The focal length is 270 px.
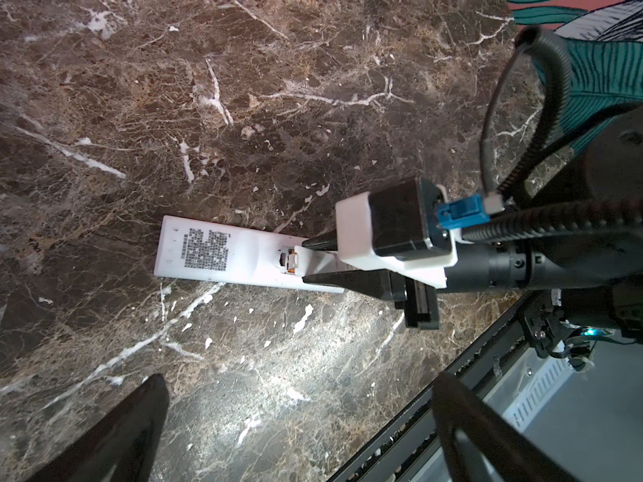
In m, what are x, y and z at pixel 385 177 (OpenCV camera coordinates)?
(0.080, -0.077, 0.355)

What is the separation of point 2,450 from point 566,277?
0.387 m

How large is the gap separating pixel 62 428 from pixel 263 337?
15.9 centimetres

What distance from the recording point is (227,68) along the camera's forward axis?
0.920 feet

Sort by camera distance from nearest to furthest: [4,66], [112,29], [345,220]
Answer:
[345,220], [4,66], [112,29]

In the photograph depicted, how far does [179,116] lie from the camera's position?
9.92 inches

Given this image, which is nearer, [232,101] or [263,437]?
[263,437]

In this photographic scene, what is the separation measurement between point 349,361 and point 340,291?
0.069 m

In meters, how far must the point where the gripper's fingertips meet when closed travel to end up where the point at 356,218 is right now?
0.075

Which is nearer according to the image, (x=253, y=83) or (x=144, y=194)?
(x=144, y=194)

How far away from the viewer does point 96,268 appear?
207 mm

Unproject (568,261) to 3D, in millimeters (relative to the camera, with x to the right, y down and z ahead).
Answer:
(127, 10, 153)

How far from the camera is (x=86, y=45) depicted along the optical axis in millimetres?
223

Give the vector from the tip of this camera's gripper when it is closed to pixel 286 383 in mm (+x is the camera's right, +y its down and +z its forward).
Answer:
(-26, 81, 169)

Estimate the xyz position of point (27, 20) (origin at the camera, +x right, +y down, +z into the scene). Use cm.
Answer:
(-25.4, -17.8, 20.5)

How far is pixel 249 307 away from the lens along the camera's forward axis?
0.848ft

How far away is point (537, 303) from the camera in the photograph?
0.434 m

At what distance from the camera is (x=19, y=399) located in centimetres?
17.8

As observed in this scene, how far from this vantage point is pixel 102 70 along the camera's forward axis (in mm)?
226

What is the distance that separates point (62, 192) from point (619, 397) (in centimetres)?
80.9

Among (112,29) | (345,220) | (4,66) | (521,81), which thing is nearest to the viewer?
(345,220)

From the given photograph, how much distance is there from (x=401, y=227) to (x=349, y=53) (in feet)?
1.085

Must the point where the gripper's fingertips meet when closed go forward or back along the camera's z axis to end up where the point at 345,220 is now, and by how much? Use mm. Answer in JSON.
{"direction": "forward", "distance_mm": 44}

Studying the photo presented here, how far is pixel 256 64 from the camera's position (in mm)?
297

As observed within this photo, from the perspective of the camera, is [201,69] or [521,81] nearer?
[201,69]

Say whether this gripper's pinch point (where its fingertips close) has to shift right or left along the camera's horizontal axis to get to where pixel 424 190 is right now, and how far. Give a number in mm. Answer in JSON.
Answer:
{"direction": "right", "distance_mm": 54}

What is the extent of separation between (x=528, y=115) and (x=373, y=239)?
22.53 inches
